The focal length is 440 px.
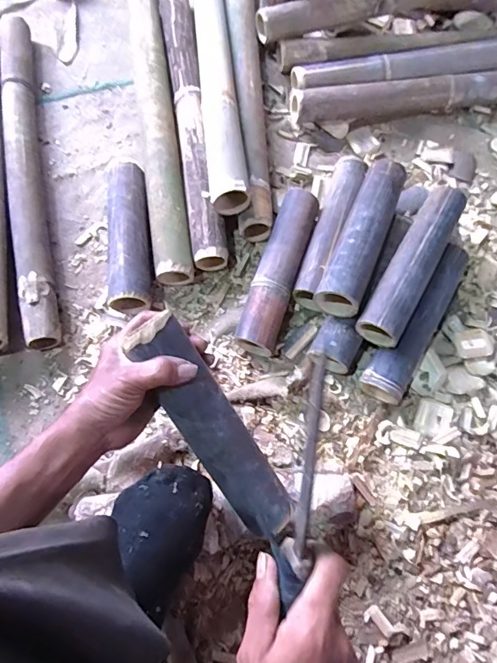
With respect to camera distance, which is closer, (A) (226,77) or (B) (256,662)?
(B) (256,662)

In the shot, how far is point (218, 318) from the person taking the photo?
67.2 cm

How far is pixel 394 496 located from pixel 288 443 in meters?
0.156

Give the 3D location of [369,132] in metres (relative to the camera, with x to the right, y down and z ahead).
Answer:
(0.222, -0.365, 0.809)

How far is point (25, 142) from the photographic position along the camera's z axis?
0.728 metres

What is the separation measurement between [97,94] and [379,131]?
1.741 ft

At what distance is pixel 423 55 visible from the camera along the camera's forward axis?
79.1cm

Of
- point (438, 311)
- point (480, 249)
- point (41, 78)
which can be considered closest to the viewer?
point (438, 311)

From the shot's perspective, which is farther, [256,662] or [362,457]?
[362,457]

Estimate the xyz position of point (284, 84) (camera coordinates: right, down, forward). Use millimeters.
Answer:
(68, -468, 836)

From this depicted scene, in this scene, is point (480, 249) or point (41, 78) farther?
point (41, 78)

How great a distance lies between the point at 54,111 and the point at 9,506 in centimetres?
71.8

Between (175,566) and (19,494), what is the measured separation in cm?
18.0

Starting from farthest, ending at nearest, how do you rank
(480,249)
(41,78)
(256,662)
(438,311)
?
(41,78) > (480,249) > (438,311) > (256,662)

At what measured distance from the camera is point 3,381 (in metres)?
0.625

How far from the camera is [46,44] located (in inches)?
33.61

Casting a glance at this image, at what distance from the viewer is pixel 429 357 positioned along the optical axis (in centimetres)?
64.6

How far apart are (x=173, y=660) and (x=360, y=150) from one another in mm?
807

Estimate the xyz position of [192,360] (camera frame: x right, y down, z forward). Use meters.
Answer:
(-0.056, 0.029, 0.437)

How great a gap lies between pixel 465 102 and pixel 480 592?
2.611ft

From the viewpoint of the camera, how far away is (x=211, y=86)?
2.407 ft

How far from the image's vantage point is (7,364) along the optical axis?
24.91 inches

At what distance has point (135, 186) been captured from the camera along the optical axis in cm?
68.9
